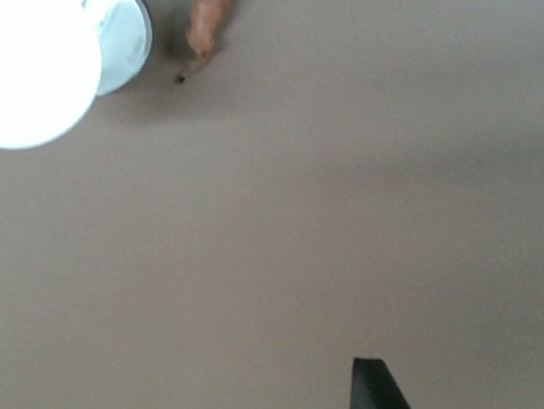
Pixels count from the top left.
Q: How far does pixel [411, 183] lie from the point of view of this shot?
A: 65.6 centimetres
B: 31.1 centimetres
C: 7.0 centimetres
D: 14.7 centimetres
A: A
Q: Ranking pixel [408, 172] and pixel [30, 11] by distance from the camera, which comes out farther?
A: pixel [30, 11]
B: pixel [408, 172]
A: B
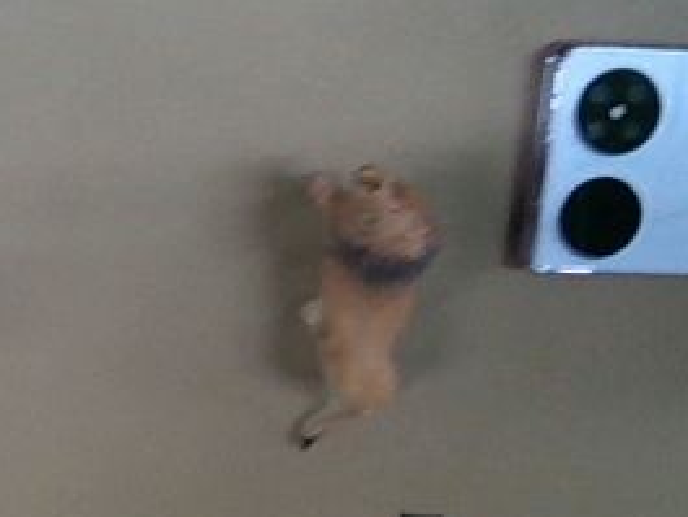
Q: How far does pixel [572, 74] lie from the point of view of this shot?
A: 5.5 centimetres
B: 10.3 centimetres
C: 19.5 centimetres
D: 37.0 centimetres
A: D
